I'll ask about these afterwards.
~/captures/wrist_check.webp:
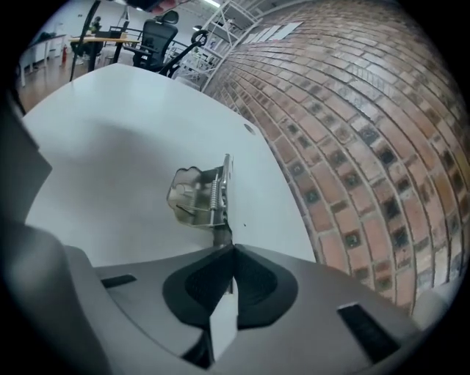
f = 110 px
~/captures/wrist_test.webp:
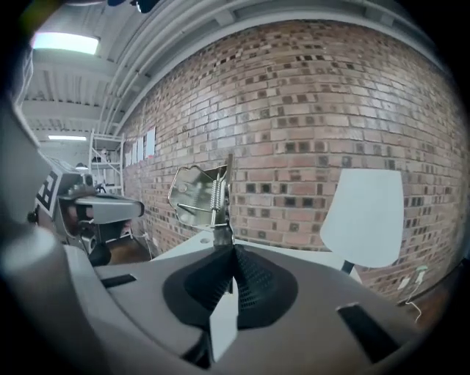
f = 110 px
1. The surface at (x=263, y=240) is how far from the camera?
about 0.512 m
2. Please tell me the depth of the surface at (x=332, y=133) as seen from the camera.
about 0.348 m
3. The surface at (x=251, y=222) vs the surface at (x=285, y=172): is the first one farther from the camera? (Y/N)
Y
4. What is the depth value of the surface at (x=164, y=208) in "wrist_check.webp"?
about 0.093 m
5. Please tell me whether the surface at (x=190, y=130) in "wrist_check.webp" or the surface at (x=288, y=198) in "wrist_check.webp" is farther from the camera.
the surface at (x=288, y=198) in "wrist_check.webp"
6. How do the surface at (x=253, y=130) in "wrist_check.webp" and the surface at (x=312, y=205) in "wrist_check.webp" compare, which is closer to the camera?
the surface at (x=312, y=205) in "wrist_check.webp"
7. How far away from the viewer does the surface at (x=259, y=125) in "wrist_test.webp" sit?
about 0.484 m
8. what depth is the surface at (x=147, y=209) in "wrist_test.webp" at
about 1.078 m
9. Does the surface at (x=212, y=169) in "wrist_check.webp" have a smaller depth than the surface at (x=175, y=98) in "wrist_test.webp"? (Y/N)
Y
